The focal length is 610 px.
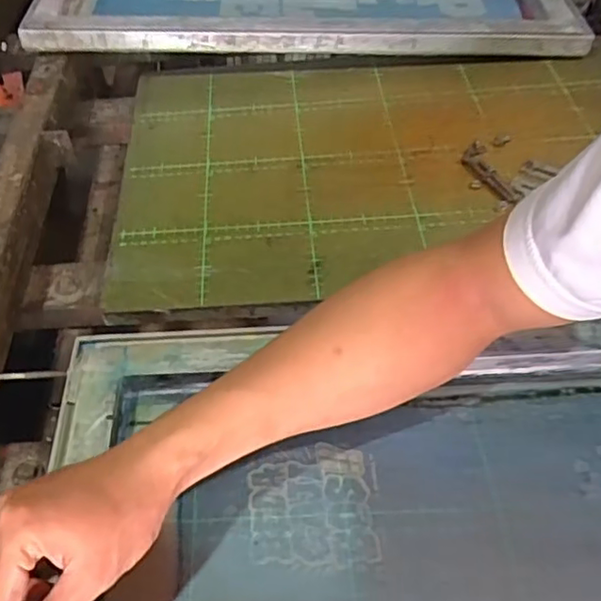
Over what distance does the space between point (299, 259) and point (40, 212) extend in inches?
10.82

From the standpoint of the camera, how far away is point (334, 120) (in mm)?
701

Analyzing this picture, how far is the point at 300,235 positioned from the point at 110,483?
1.046ft

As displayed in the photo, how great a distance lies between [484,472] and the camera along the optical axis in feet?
1.396

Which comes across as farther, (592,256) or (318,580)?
(318,580)

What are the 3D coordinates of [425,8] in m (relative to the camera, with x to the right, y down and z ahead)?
(0.163, -0.389, 0.836)

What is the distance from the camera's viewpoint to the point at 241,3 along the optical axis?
814 mm

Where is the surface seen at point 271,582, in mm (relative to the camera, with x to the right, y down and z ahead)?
(-19, 176, 374)

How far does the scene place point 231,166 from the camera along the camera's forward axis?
64.9 centimetres

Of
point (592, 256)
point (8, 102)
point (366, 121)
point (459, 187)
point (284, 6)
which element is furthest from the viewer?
point (8, 102)

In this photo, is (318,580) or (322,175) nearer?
(318,580)

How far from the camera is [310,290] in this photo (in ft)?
1.765

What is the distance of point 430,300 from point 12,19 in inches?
31.44

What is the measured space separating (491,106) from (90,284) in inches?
18.69

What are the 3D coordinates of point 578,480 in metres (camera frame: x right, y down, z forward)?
(0.186, 0.122, 0.425)

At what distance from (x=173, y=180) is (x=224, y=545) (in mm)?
393

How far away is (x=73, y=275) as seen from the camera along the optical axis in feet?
1.875

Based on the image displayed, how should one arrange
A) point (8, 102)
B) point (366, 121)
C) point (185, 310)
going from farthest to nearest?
point (8, 102) → point (366, 121) → point (185, 310)

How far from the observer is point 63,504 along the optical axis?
312 mm

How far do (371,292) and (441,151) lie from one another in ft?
1.042

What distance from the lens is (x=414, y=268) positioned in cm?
41.0

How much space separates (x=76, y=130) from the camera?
28.10 inches
